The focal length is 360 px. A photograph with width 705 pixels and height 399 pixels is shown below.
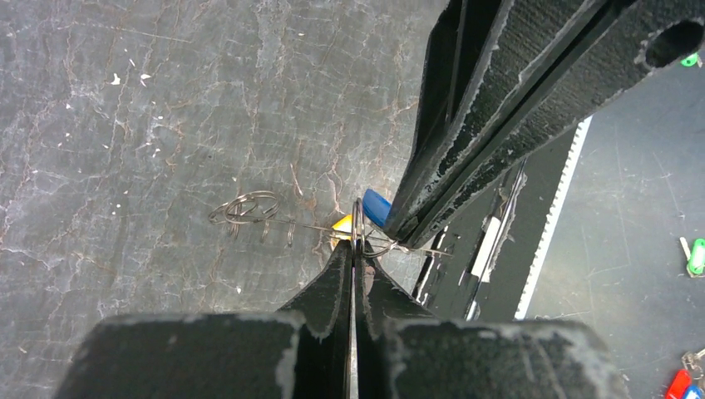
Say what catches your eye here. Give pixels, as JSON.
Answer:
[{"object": "thin grey keyring", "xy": [357, 218]}]

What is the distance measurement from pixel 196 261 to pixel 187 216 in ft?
0.140

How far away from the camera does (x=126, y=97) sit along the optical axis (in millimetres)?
332

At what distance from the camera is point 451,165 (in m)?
0.094

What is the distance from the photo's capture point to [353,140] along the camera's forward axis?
0.378m

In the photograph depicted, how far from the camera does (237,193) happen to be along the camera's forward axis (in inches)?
13.63

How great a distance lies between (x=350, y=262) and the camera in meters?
0.118

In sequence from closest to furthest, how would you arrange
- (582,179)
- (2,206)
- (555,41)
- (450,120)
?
(555,41), (450,120), (2,206), (582,179)

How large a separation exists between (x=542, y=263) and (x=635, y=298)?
0.138 metres

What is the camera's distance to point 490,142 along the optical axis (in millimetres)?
89

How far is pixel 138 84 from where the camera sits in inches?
13.23

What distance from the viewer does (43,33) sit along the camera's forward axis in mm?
323

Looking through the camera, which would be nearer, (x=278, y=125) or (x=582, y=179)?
(x=278, y=125)

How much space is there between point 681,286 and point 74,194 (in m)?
0.687

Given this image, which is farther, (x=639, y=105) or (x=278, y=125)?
(x=639, y=105)

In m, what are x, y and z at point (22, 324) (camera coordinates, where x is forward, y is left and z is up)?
(0.296, 0.278, -0.103)

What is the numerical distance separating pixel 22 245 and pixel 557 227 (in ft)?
1.747

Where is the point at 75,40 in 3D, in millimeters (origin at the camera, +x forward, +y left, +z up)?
(328, 261, 148)
